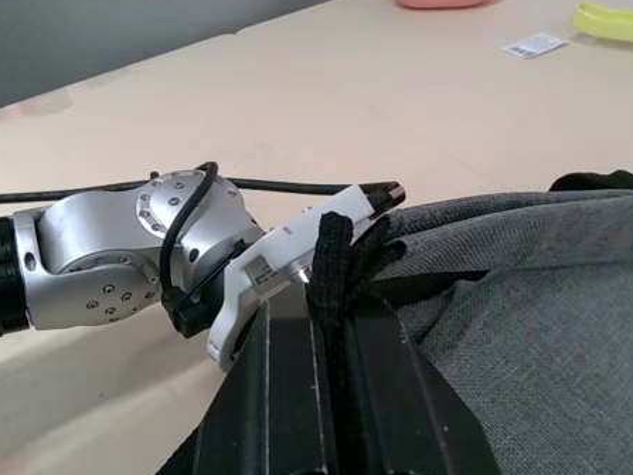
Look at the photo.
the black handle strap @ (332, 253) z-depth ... 84 mm
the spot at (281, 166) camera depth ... 454 mm
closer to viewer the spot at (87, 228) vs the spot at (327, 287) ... the spot at (327, 287)
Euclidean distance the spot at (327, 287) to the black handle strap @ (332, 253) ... 5 mm
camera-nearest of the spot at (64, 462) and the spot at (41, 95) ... the spot at (64, 462)
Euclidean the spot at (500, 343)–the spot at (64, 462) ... 235 mm
